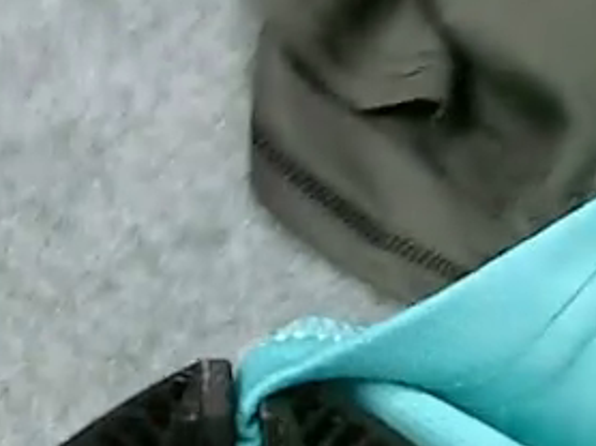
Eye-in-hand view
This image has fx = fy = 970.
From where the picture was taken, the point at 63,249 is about 11.7 inches away.
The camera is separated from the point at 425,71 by 11.6 inches.
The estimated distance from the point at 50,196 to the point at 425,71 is 4.8 inches.
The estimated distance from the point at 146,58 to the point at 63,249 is 2.7 inches.
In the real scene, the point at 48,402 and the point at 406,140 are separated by 5.1 inches, point to point.
